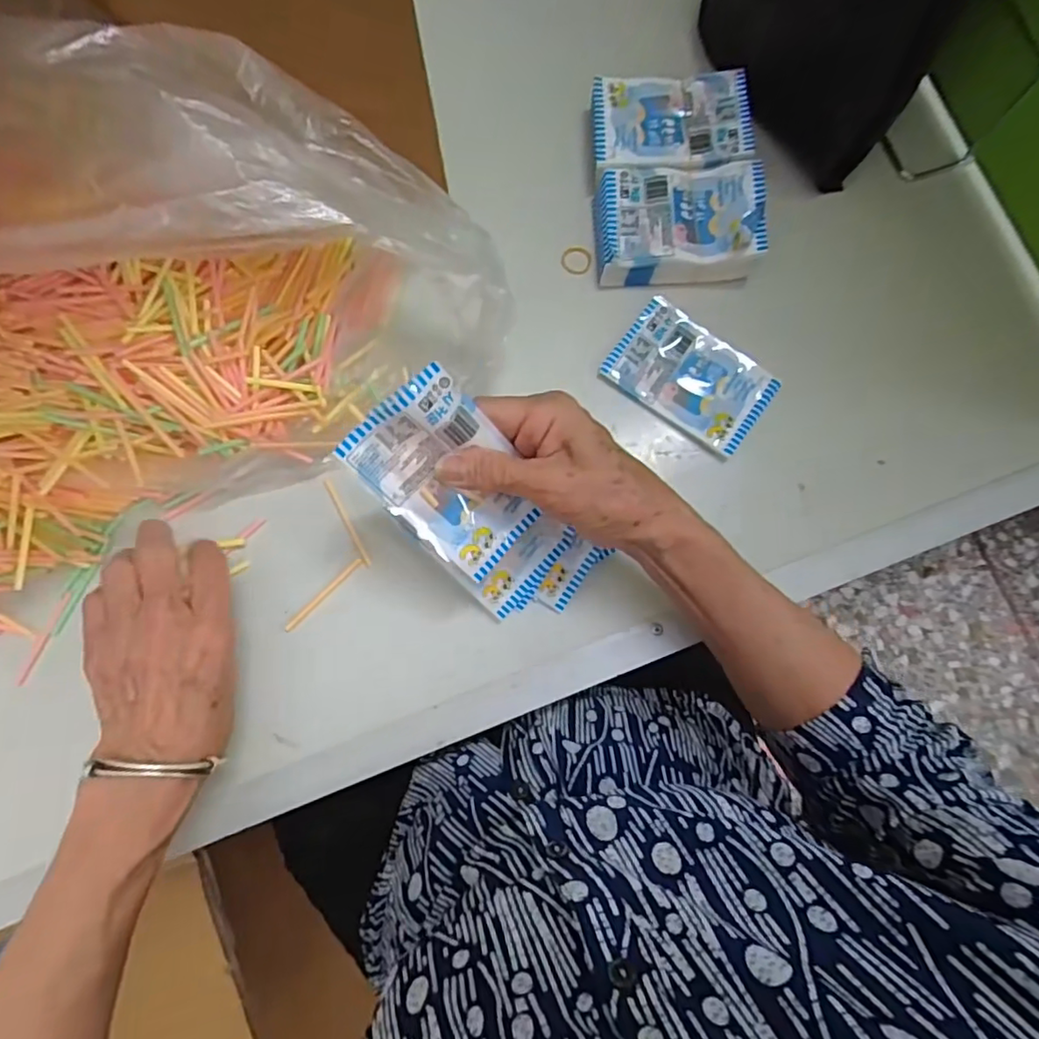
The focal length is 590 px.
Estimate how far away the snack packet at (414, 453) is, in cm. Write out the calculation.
Endpoints: (375, 406), (512, 546)
Real size ≈ 9.9 cm
Size in pixels = √((512 − 375)² + (546 − 406)²) = 196 px
Depth = focal length × real size ÷ size in pixels = 590 × 9.9 ÷ 196 = 29.8 cm
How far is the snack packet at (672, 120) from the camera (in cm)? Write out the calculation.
Endpoints: (590, 126), (751, 117)
Real size ≈ 11.0 cm
Size in pixels = √((751 − 590)² + (126 − 117)²) = 161 px
Depth = focal length × real size ÷ size in pixels = 590 × 11.0 ÷ 161 = 40.3 cm
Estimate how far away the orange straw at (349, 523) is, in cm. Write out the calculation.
Endpoints: (325, 480), (368, 566)
Real size ≈ 6.2 cm
Size in pixels = √((368 − 325)² + (566 − 480)²) = 96 px
Depth = focal length × real size ÷ size in pixels = 590 × 6.2 ÷ 96 = 38.1 cm
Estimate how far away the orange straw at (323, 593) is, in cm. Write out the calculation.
Endpoints: (285, 631), (362, 559)
Real size ≈ 6.7 cm
Size in pixels = √((362 − 285)² + (631 − 559)²) = 105 px
Depth = focal length × real size ÷ size in pixels = 590 × 6.7 ÷ 105 = 37.6 cm
